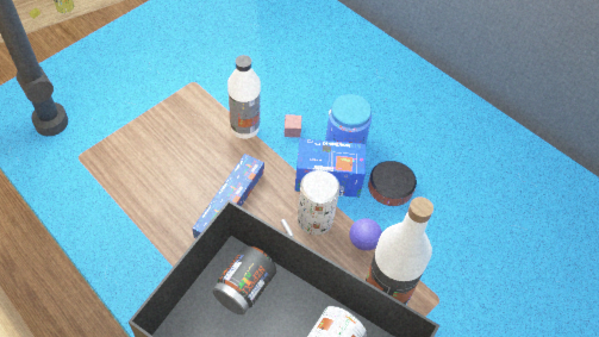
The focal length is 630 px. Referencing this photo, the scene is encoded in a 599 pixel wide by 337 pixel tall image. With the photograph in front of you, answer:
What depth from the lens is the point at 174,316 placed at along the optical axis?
1063 mm

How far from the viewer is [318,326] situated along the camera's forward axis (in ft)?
3.311

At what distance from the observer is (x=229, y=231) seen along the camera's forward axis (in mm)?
1136

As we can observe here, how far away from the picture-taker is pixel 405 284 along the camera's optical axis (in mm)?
977

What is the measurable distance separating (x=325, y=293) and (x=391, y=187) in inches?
9.32

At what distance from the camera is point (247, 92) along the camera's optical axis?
1.172 m

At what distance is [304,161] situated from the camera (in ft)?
3.819

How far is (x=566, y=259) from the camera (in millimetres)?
1179

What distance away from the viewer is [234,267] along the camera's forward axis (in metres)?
1.050

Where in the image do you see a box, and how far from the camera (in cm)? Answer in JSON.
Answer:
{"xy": [232, 189], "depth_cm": 117.2}

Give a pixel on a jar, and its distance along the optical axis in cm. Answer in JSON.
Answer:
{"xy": [349, 119], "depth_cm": 119.0}

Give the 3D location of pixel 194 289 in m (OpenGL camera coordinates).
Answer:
(-0.182, -0.212, -1.092)

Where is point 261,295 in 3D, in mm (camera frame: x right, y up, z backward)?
(-67, -219, -1095)
